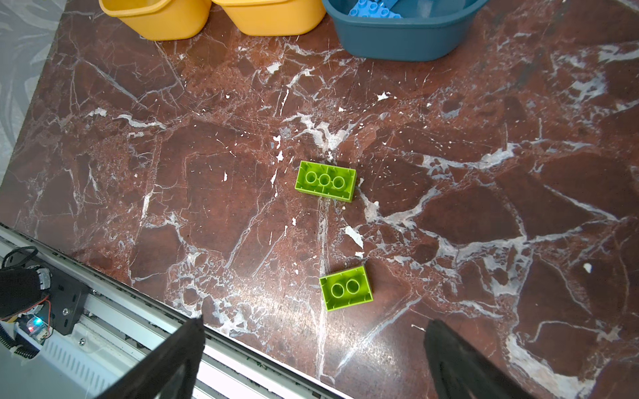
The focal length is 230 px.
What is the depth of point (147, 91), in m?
0.377
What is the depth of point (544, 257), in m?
0.205
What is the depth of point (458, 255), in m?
0.223
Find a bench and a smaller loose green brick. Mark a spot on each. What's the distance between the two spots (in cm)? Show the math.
Bench: at (173, 155), depth ≈ 34.2 cm
Smaller loose green brick: at (346, 288), depth ≈ 23.4 cm
Gap in the image plane ≈ 28.8 cm
Depth gap = 34.2 − 23.4 = 10.8 cm
Total distance = √(gap in the image plane² + depth gap²) = √(28.8² + 10.8²) = 30.8 cm
